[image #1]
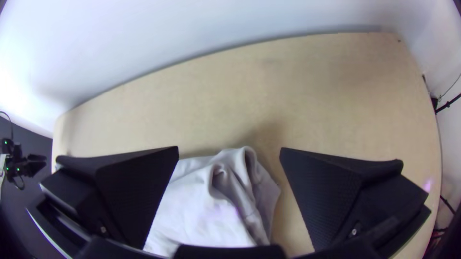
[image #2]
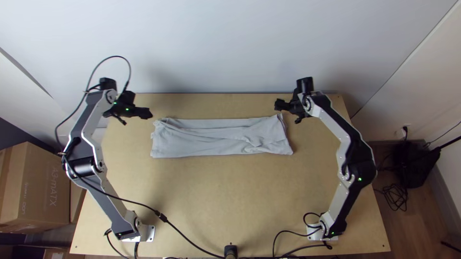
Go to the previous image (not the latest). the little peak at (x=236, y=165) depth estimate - 6.5 in
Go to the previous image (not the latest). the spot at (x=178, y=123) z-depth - 9.1 in
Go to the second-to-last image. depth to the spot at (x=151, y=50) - 9.8 in
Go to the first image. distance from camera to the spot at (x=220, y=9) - 7.8 in
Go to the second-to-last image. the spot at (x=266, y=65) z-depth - 8.8 in
